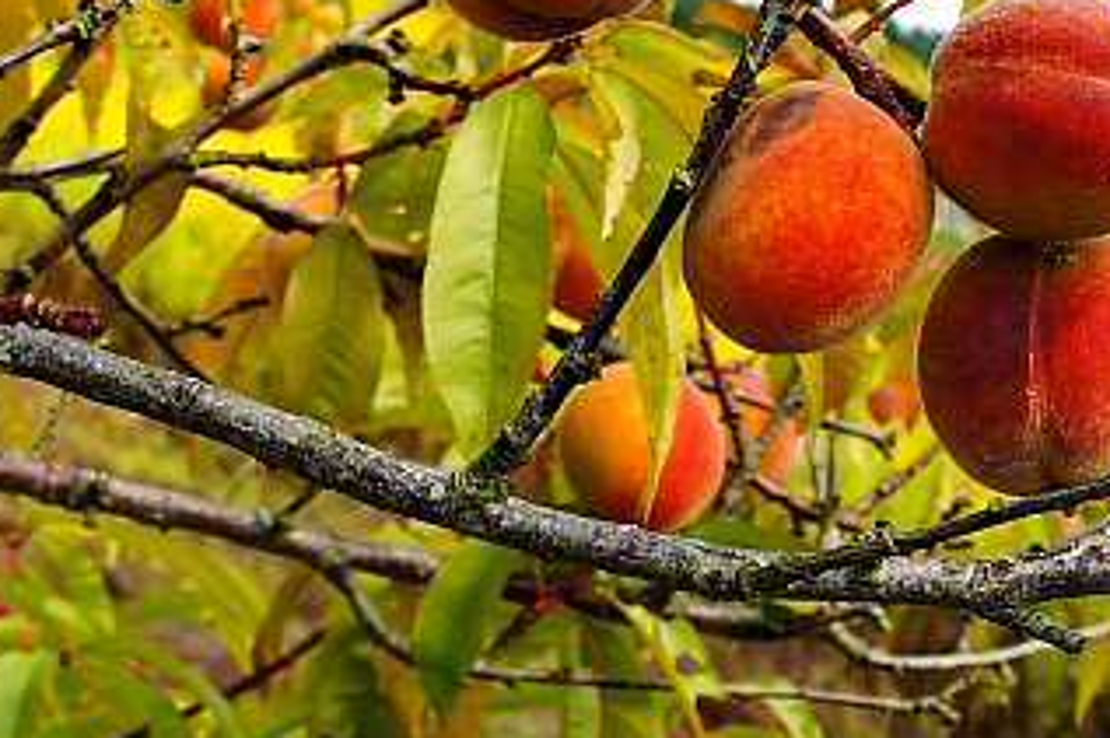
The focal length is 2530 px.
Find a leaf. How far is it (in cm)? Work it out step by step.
Pixel: (488, 260)
Edges: (467, 445), (509, 89)
Size in the image = sqrt((509 - 467)^2 + (445 - 89)^2) = 358 px
Actual size ≈ 8.8 cm
Depth = focal length * actual size / size in the image = 2530 * 8.8 / 358 = 62.2 cm
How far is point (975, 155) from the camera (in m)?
0.530
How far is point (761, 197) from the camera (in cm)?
53.7
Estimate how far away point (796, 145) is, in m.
0.542
